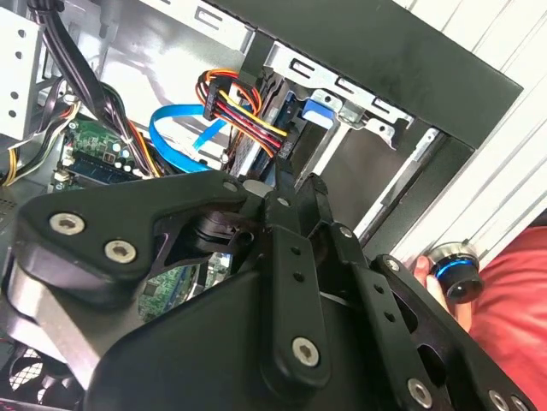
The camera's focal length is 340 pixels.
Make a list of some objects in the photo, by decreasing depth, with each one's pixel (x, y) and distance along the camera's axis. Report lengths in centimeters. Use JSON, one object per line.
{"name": "green circuit board", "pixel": [158, 290], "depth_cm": 43.4}
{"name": "green circuit board", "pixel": [66, 186], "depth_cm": 35.2}
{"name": "black computer fan", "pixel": [29, 376], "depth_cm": 33.8}
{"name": "black cable bundle", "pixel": [38, 157], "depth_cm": 32.9}
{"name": "green circuit board", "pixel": [91, 138], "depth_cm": 32.8}
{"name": "black cable bundle", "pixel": [49, 105], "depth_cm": 24.5}
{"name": "black cable bundle", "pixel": [99, 98], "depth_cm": 21.7}
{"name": "multicolored power cable", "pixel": [269, 137], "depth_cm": 19.0}

